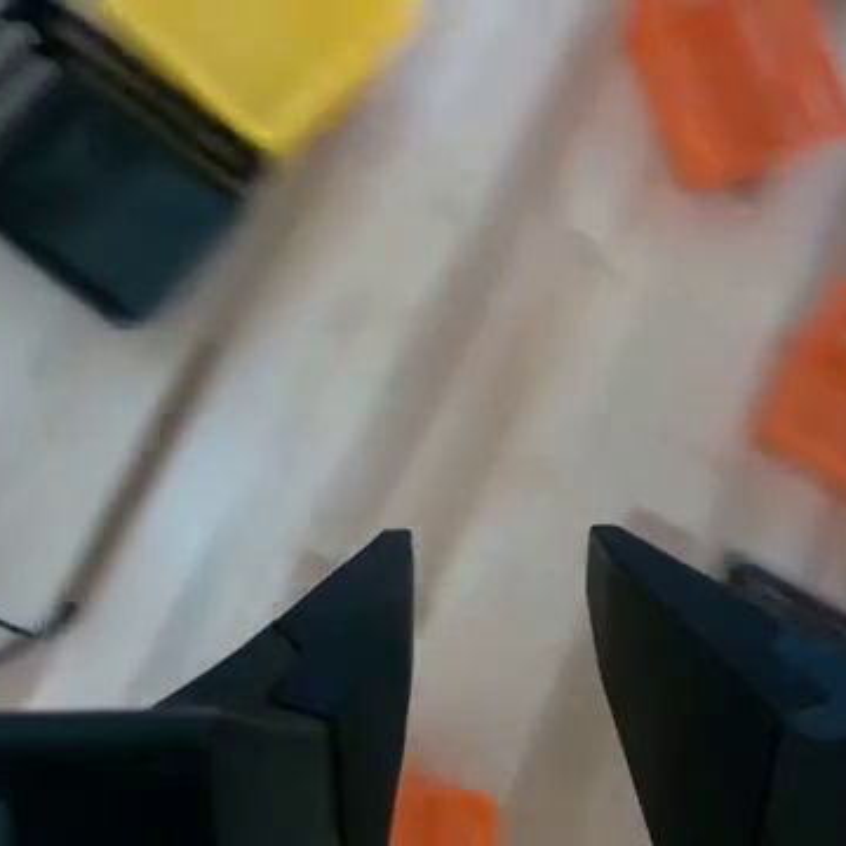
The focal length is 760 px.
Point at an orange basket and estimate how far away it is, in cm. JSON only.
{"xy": [748, 97], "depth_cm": 50.2}
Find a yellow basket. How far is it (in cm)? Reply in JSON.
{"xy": [273, 59], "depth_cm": 42.8}
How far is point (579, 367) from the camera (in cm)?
49.0
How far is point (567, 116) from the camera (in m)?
0.517
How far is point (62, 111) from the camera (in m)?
0.426
